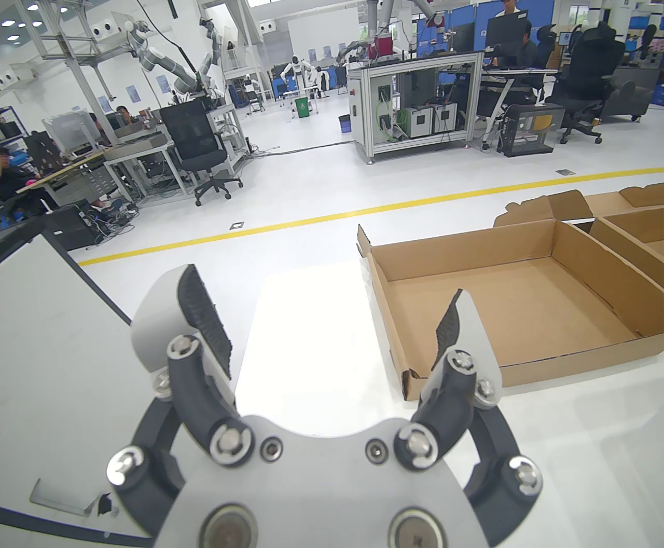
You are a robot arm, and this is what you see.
- Which one is deeper in the image, the spot at (209,29) or the spot at (559,467)?
= spot at (209,29)
- What is the distance between the camera and the spot at (323,353), in m? Number only.
= 0.35
- Roughly how far is the spot at (156,305) from the spot at (559,467) in the actual scene, in m? Number only.
= 0.35
- Which of the two, the spot at (156,305) or the spot at (516,69), is further from the camera?
= spot at (516,69)
- Which is further off, the spot at (450,188) or the spot at (349,147)?
= spot at (349,147)
- What's the 3D distance the spot at (450,188) to the spot at (516,69), in m? Number only.
= 1.56
